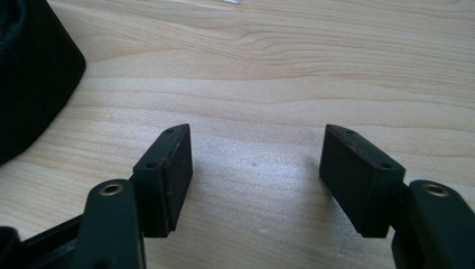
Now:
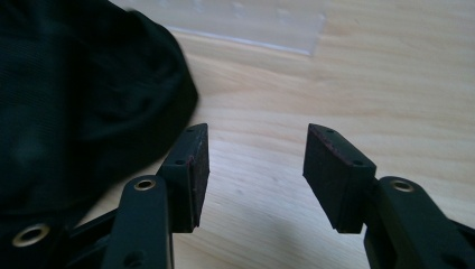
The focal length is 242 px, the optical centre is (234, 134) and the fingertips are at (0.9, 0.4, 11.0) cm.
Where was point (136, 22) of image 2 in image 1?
out of view
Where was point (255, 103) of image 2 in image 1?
[163, 68]
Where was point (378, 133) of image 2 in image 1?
[315, 99]
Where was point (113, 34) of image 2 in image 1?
out of view
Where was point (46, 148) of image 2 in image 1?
out of view
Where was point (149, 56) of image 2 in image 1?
out of view
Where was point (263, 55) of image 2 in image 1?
[178, 5]
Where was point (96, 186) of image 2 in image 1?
out of view
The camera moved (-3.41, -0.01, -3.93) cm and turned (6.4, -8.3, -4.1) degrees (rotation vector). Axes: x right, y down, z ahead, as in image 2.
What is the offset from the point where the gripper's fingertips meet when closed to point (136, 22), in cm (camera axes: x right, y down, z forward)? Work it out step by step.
In image 1: out of view, so can't triangulate
Depth ≈ 15.6 cm
Right of the camera = (x − centre x) × depth / focal length = (136 − 234) × 15.6 / 242 = -6.3 cm
Down from the camera = (y − centre y) × depth / focal length = (22 − 134) × 15.6 / 242 = -7.2 cm
Offset = (right, down, depth) − fingertips = (-6.3, -7.2, 15.6) − (0.9, 0.4, 11.0) = (-7.2, -7.6, 4.6) cm
Would closing now pinch that exact spot? no
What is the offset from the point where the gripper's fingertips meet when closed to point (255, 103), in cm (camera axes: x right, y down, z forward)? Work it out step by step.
In image 1: (163, 68)
Lens distortion: small
Corrected for the turn = (163, 68) rotated by (-6.4, 8.3, 4.1) degrees = (205, 94)
Shift in x = 205 − 255 = -50 px
Pixels from centre = 205 − 234 = -29 px
Depth = (focal length × move right − pixels from centre × move ahead) / shift = (242 × (-3.41) − (-29) × (-3.93)) / (-50) = (-825.22 − 113.97) / (-50) = -939.19 / (-50) = 18.8 cm
Right of the camera = (x − centre x) × depth / focal length = (255 − 234) × 18.8 / 242 = 1.6 cm
Down from the camera = (y − centre y) × depth / focal length = (103 − 134) × 18.8 / 242 = -2.4 cm
Offset = (right, down, depth) − fingertips = (1.6, -2.4, 18.8) − (0.9, 0.4, 11.0) = (0.7, -2.8, 7.8) cm
Would closing now pinch that exact spot? no
